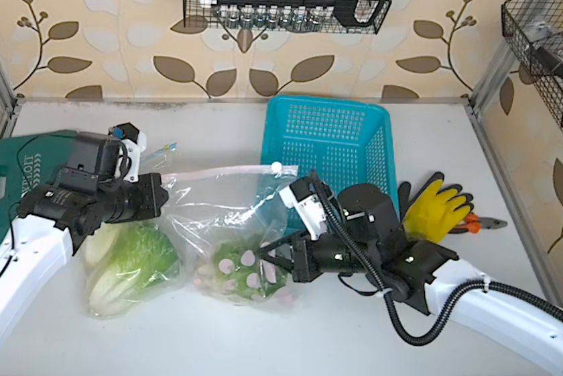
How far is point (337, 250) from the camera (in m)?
0.695
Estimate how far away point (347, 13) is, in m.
0.877
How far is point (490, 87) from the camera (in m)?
1.192
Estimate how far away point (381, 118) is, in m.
1.063
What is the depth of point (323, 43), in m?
1.139
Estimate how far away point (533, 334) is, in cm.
48.0
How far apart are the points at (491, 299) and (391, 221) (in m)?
0.146
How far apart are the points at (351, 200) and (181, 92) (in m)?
0.685
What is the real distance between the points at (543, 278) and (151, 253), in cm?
76.9
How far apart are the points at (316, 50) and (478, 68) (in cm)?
39.7
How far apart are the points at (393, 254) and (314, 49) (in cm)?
62.0
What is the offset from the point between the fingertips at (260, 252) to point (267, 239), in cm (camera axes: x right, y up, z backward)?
1.0, 2.3, 1.0
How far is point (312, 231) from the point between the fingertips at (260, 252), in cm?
11.1
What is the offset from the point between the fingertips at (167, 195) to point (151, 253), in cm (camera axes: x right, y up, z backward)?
-3.2, -10.5, -3.9
